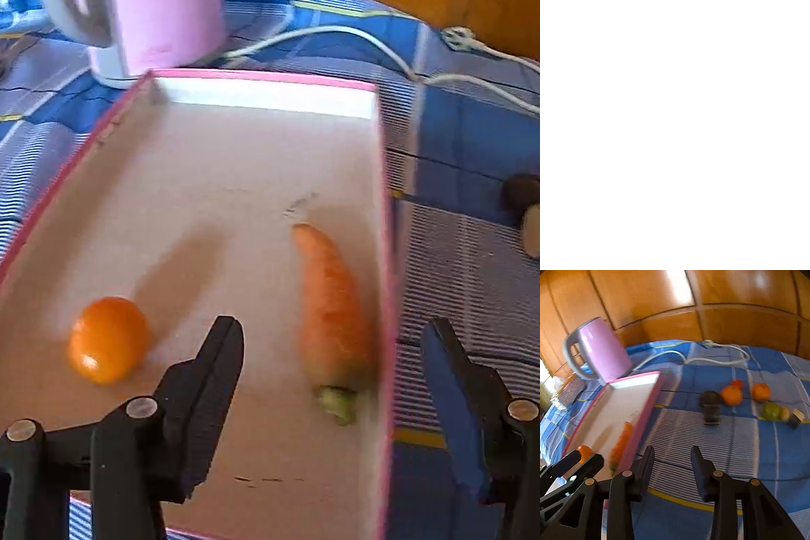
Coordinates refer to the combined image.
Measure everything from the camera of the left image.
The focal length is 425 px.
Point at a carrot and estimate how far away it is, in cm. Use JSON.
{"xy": [332, 313], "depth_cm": 16.8}
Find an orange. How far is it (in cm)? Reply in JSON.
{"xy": [108, 339], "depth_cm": 15.1}
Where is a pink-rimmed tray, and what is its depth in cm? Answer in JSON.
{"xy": [384, 217], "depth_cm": 20.9}
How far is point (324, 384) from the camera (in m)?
0.147
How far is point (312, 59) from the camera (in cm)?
37.2
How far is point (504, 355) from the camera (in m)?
0.190
